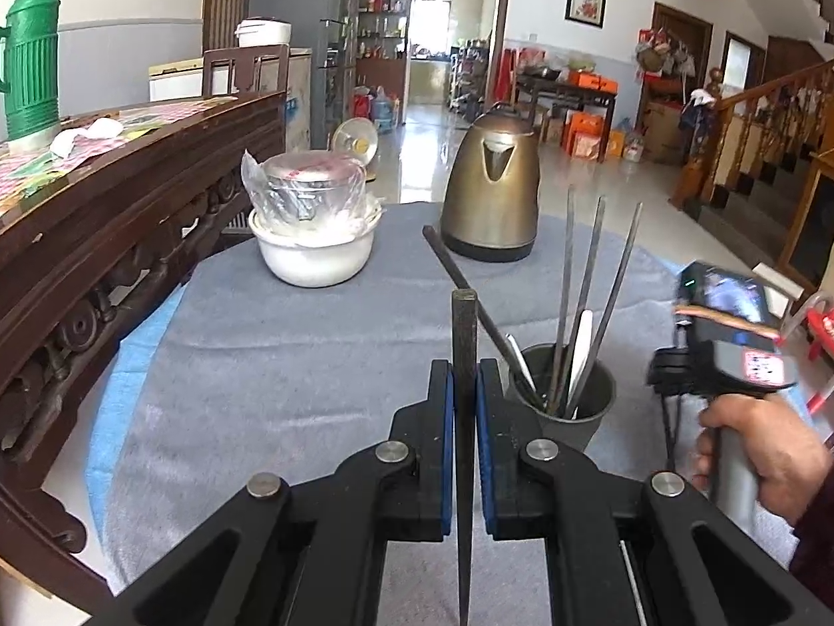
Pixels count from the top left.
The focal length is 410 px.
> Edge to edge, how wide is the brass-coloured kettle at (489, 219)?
13.3 cm
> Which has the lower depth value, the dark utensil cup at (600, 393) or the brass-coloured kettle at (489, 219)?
the dark utensil cup
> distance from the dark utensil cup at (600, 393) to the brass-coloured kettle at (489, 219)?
35.7 cm
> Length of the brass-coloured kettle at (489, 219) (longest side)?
23.9 cm
